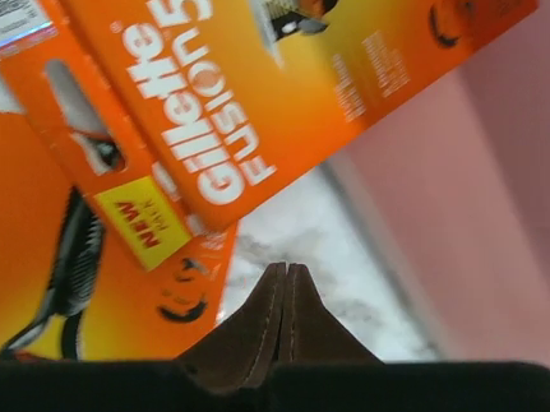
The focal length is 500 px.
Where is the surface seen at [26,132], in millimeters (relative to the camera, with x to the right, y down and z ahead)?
(-78, -23, 162)

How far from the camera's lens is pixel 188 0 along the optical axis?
0.15 meters

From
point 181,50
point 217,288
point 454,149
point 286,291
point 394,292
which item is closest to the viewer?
point 286,291

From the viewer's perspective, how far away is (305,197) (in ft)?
0.77

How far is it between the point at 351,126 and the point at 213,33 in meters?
0.06

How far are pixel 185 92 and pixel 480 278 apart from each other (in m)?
0.18

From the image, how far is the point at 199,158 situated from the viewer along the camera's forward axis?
156 millimetres

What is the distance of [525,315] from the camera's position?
27.5cm

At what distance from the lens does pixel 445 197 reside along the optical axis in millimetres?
236

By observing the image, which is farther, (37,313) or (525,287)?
(525,287)

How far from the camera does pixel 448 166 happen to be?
0.23 metres

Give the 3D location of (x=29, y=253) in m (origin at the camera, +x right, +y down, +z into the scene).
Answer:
(-0.080, 0.015, 0.168)

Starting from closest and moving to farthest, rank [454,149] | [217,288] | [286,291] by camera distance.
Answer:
[286,291] < [217,288] < [454,149]

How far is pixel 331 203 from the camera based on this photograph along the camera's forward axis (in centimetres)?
24.2

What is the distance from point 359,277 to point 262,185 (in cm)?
11.1

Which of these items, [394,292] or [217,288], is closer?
[217,288]

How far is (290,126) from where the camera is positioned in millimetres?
167

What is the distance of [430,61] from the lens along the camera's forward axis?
18.8cm

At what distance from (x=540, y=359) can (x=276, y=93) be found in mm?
237

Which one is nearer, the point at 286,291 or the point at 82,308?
the point at 286,291

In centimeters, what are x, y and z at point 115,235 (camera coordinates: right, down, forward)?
(-4.8, 0.9, 15.5)

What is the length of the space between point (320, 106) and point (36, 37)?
8.7cm
